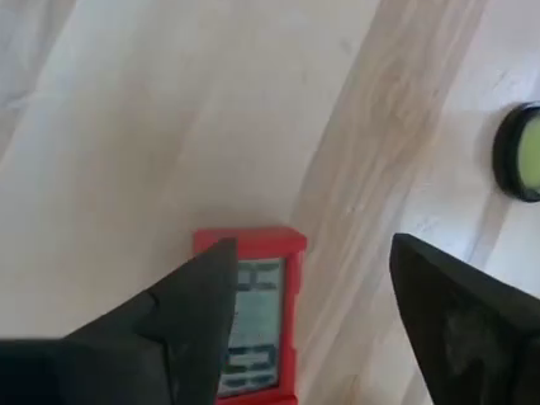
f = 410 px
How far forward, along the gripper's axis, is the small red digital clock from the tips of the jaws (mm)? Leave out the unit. 13
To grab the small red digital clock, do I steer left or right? left
